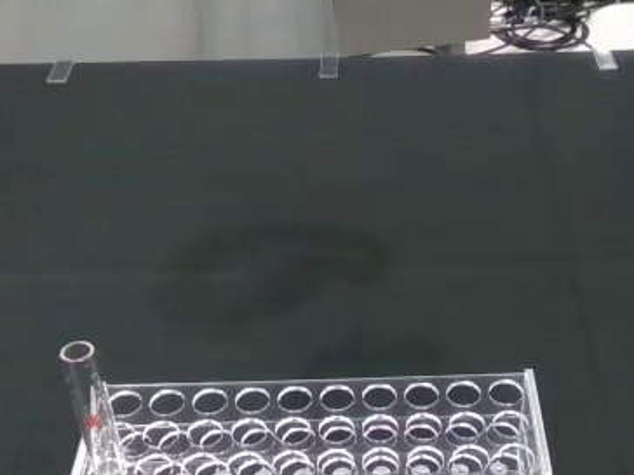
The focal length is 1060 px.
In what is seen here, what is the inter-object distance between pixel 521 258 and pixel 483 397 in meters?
0.219

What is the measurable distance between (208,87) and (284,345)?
381 mm

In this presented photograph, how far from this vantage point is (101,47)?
187.1cm

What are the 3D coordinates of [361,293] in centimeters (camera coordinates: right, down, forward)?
(3.3, 4.1, 78.4)

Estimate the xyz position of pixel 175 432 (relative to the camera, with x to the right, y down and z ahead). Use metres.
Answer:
(-0.080, 0.111, 0.605)

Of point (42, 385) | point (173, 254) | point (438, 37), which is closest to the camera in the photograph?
point (42, 385)

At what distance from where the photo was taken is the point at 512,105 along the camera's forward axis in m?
0.989

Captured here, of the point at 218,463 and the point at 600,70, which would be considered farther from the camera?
the point at 600,70

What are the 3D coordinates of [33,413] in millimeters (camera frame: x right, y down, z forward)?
(-184, 115, 706)

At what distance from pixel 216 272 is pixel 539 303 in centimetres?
24.4

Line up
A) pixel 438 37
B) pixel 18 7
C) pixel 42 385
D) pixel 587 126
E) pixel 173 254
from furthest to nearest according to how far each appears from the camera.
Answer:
pixel 438 37 → pixel 18 7 → pixel 587 126 → pixel 173 254 → pixel 42 385

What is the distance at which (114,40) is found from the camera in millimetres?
1880

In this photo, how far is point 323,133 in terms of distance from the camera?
967mm

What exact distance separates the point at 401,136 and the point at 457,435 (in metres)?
0.407

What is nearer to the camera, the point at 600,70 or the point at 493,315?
the point at 493,315

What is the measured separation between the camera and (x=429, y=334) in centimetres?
74.3

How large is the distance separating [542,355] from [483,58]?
43.4cm

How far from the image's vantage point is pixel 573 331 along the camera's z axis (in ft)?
2.416

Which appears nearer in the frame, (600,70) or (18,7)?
(600,70)

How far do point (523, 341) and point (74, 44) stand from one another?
1.295 metres

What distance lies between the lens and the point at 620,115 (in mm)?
965

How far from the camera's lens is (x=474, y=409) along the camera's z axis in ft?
2.001

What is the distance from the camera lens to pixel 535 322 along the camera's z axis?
74.6 centimetres
